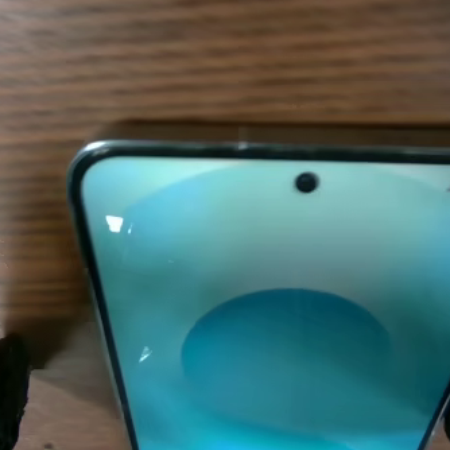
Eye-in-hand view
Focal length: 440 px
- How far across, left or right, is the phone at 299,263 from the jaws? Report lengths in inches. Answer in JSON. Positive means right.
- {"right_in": 0.4}
